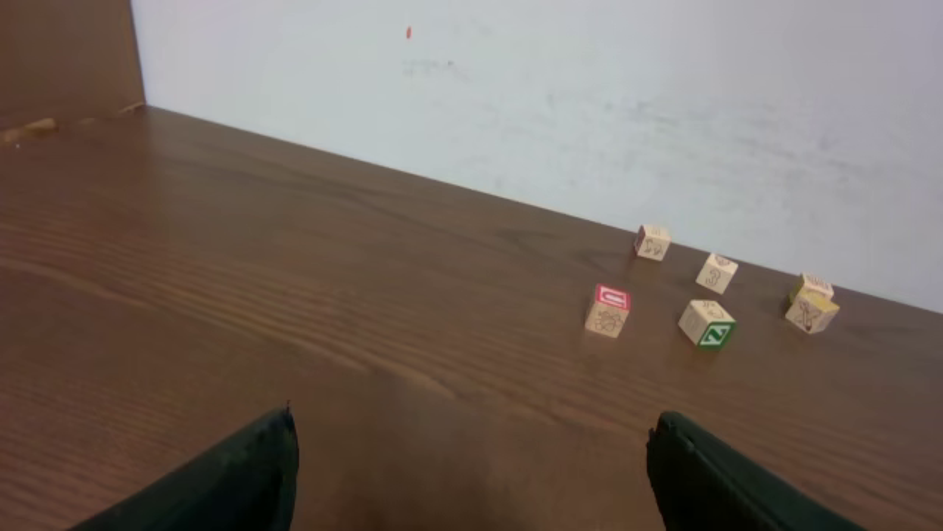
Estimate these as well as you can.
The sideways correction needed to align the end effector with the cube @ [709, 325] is two hundred four millimetres to the right.
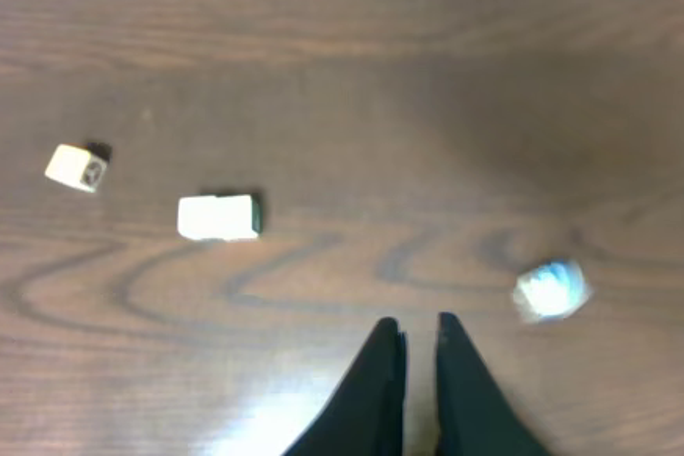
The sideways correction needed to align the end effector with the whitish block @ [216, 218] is one hundred sixty-four millimetres to the left.
